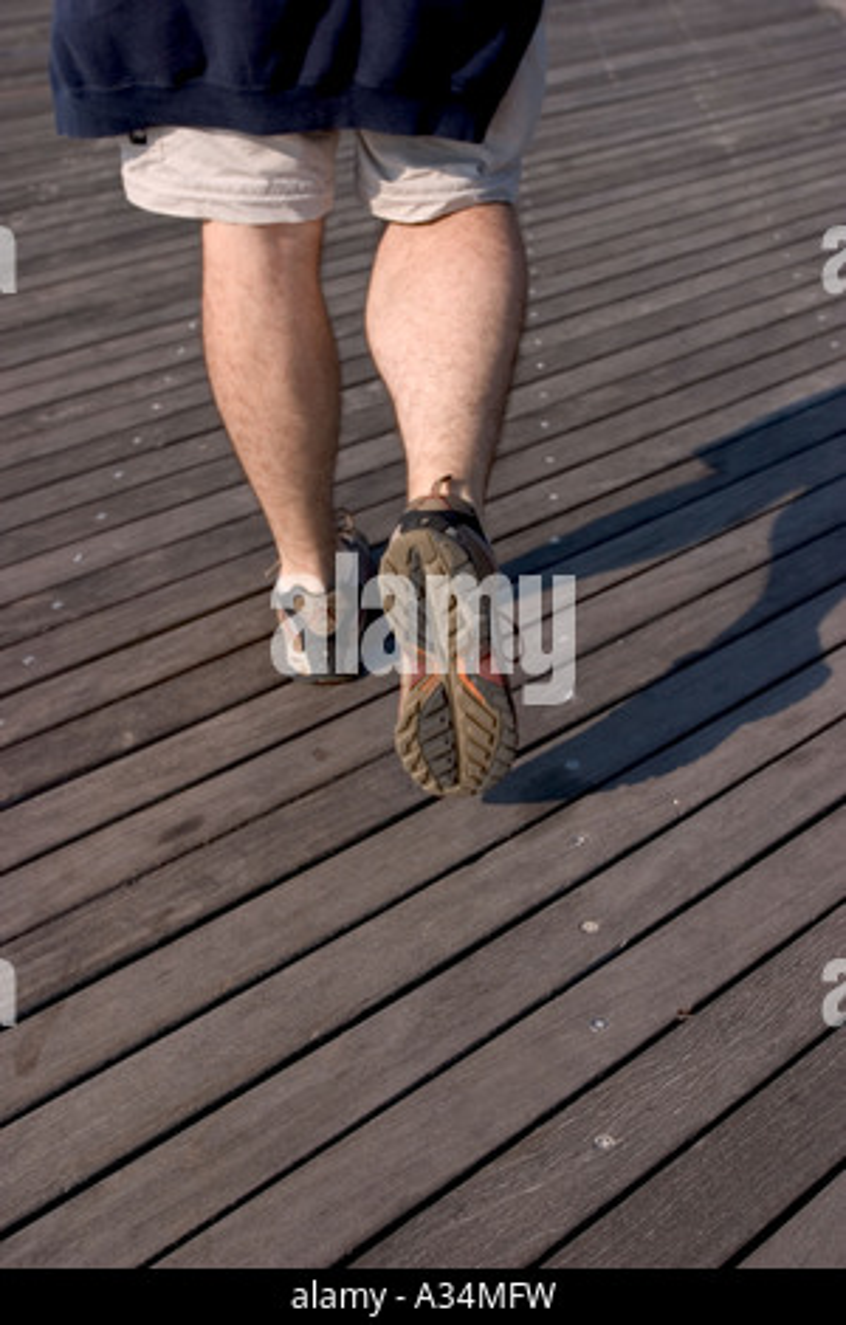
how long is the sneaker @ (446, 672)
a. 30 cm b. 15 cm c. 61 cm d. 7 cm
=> a.
